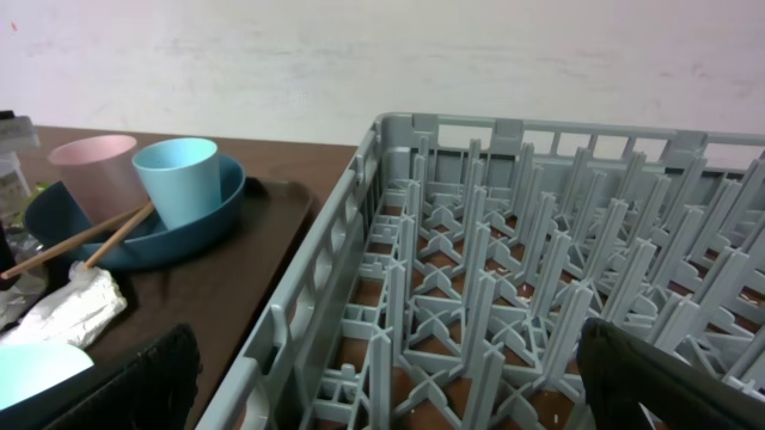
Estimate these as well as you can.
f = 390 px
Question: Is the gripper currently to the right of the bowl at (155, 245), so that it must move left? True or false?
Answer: True.

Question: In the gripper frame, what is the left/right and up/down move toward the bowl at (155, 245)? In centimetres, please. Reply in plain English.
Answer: Move the gripper 19.7 centimeters to the left and 9.4 centimeters down.

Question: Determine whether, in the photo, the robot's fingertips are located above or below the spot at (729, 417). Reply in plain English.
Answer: The robot's fingertips appear above the spot at (729, 417) in the photo.

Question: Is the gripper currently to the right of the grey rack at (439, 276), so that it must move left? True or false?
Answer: False.

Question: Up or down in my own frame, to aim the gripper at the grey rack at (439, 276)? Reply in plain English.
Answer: You'd move down.

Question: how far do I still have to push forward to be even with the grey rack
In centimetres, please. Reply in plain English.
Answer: 21.0 centimeters.

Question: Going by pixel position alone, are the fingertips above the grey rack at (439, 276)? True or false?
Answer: False.

